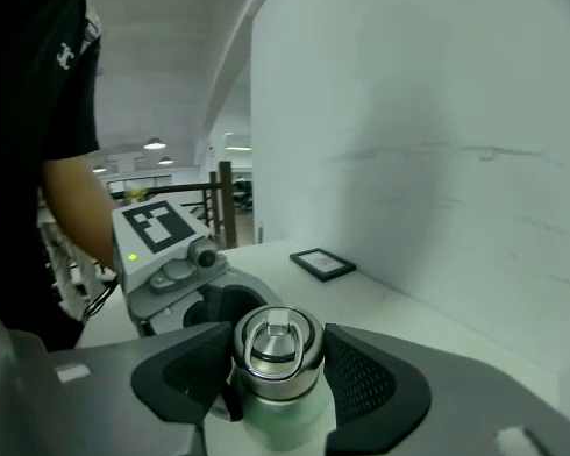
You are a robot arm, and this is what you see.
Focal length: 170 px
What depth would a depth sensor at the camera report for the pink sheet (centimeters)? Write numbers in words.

Pink sheet not visible.

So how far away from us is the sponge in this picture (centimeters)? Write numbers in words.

No sponge visible.

